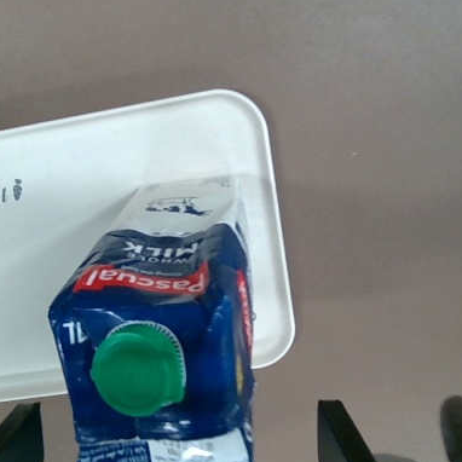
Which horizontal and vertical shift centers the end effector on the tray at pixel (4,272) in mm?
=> left 150 mm; up 10 mm
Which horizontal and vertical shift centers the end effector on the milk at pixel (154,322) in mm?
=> left 9 mm; up 31 mm
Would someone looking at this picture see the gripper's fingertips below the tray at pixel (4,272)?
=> yes
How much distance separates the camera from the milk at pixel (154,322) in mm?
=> ~162 mm
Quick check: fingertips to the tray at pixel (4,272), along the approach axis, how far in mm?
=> ~206 mm
